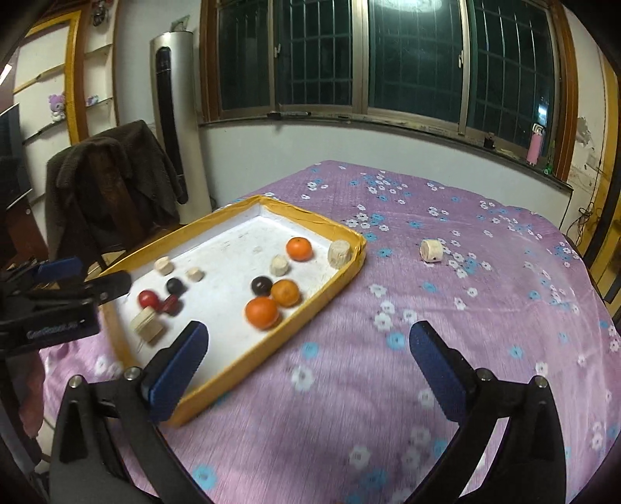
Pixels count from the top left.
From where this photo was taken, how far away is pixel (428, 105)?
40.3 inches.

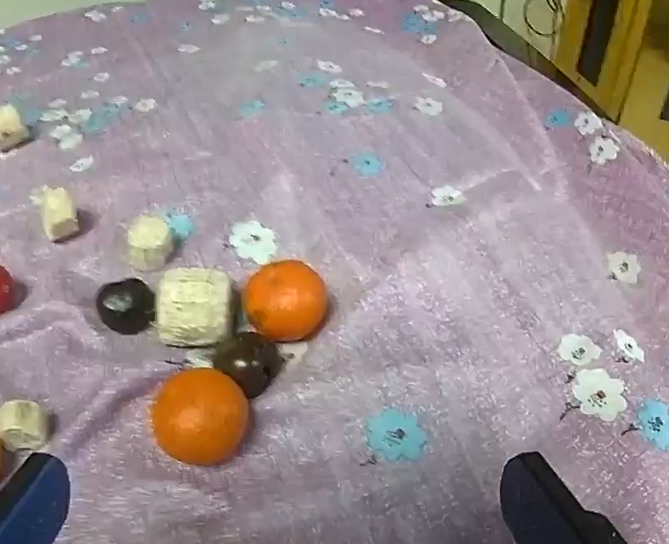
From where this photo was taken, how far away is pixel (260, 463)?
6.8 inches.

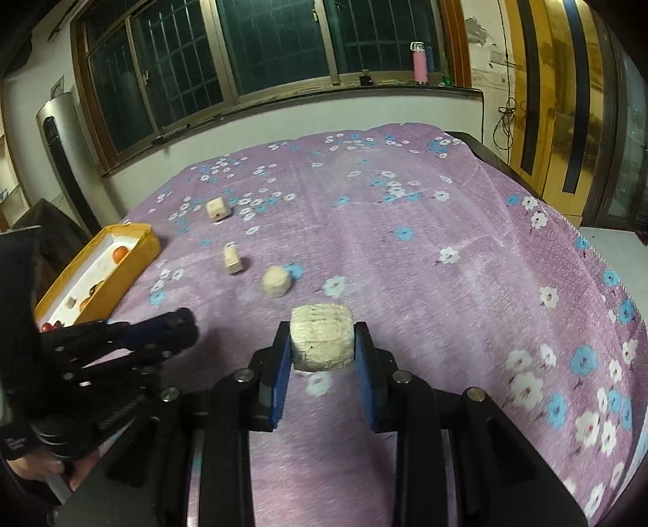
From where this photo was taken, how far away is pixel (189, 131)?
46.6 inches.

